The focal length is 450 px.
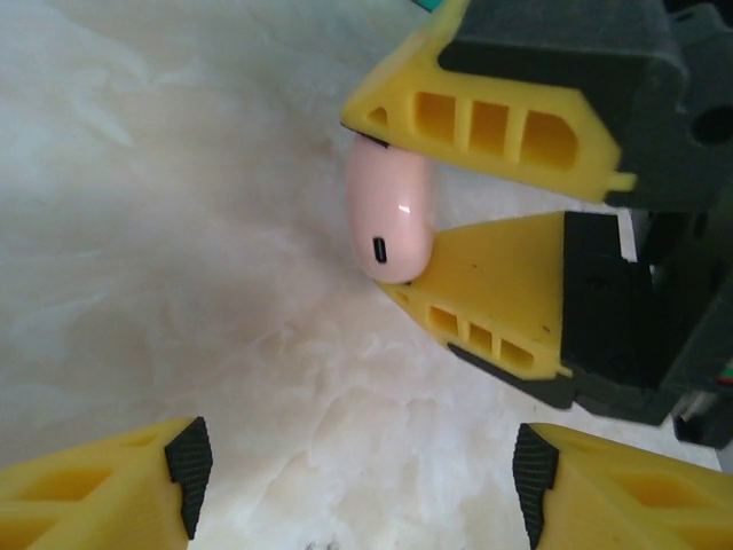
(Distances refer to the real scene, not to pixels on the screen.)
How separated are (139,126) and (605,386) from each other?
0.15 meters

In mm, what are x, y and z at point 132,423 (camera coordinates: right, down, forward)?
(-61, 39, 120)

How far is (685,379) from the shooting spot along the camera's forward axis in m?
0.10

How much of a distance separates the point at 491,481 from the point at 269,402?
0.398 ft

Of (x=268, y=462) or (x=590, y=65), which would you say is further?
(x=268, y=462)

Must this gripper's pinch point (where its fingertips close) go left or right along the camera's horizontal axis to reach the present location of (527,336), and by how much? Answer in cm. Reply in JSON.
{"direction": "right", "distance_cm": 4.4}

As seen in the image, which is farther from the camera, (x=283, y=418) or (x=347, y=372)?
(x=347, y=372)

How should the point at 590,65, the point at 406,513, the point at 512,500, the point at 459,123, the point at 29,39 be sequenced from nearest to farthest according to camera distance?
the point at 590,65 < the point at 459,123 < the point at 29,39 < the point at 406,513 < the point at 512,500

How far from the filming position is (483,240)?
5.85 inches

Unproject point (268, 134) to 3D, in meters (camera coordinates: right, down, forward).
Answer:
(-0.035, -0.057, 0.177)

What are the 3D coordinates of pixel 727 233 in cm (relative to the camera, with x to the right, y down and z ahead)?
(6.5, -0.8, 7.9)

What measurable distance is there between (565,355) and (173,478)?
9.5 cm

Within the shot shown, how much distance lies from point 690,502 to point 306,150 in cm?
16.5

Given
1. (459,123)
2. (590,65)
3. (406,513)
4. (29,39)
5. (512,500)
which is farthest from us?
(512,500)

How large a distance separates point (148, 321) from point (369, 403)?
0.09 meters

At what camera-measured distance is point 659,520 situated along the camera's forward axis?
63 millimetres

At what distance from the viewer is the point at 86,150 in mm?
131

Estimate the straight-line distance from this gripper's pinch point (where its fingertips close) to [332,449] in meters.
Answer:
0.07

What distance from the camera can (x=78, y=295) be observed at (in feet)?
0.39

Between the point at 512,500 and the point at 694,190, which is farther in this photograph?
the point at 512,500

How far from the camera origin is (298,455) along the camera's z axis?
0.488 feet

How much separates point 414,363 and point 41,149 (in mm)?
151

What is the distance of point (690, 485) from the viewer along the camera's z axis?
0.228 ft

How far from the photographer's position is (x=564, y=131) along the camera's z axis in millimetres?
77

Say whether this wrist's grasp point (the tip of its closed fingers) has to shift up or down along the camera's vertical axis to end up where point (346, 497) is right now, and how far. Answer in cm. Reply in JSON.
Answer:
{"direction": "down", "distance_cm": 4.2}

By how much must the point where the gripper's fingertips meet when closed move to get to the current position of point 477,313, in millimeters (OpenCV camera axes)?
(33, -24, 34)

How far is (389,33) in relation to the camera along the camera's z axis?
9.96 inches
